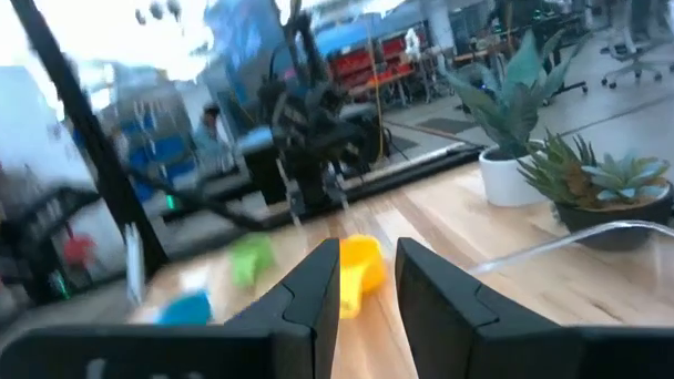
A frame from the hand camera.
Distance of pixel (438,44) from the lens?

15.0 feet.

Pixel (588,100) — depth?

12.7 feet.

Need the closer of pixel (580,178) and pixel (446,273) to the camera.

Pixel (446,273).

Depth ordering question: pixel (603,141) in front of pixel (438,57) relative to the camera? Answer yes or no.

Yes.

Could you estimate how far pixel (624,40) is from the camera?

12.4 feet.

